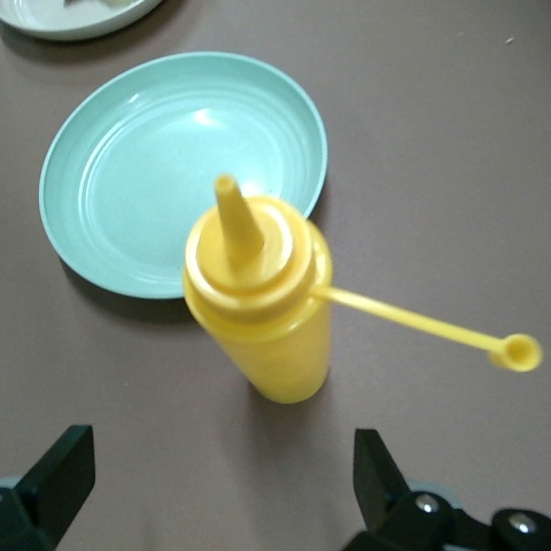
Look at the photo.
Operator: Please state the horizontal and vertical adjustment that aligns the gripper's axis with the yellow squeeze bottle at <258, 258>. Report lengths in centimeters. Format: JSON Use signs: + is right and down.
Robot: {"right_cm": 1.1, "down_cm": -6.9}
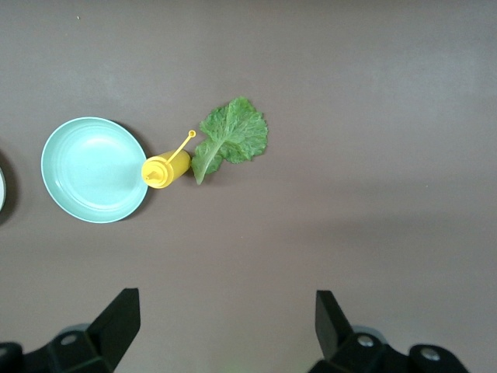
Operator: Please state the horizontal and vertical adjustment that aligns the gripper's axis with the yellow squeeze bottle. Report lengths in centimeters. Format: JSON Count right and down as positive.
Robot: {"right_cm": -10.9, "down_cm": -5.7}
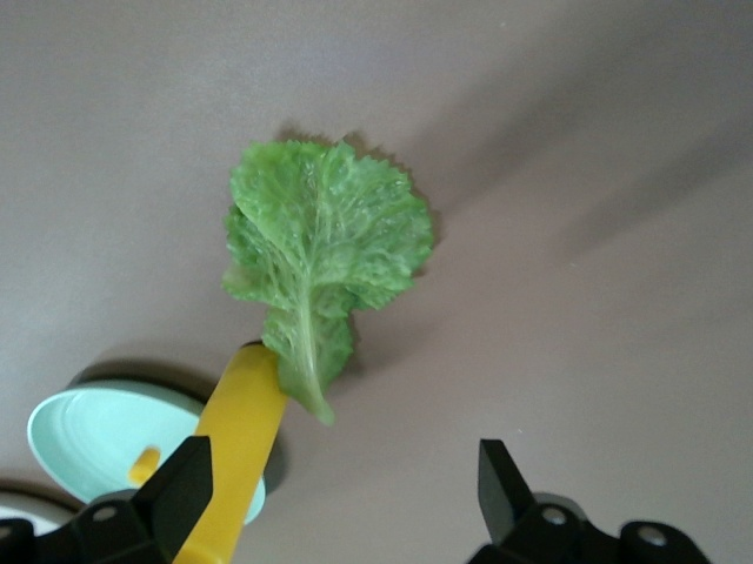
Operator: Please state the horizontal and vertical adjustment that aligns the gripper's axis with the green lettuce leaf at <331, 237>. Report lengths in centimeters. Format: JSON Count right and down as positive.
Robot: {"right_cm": -1.4, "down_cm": -7.4}
